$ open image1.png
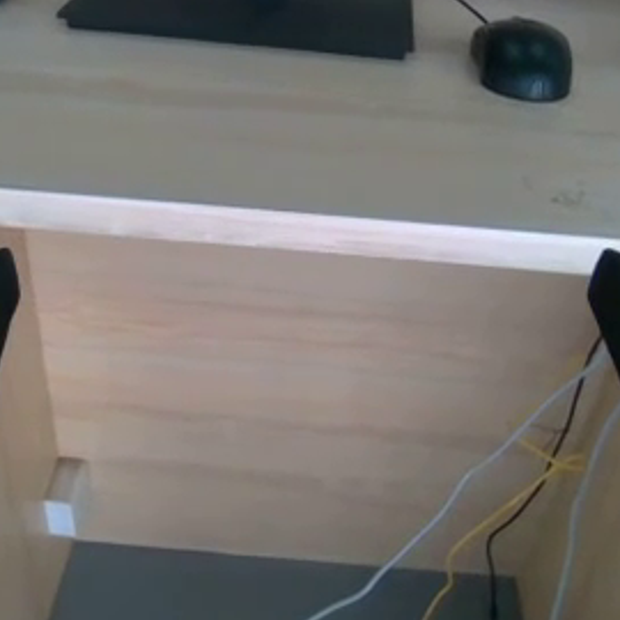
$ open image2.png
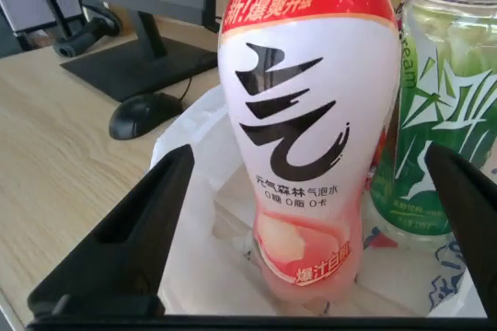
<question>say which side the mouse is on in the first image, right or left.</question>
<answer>Right</answer>
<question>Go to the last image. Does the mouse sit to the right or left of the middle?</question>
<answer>Left</answer>
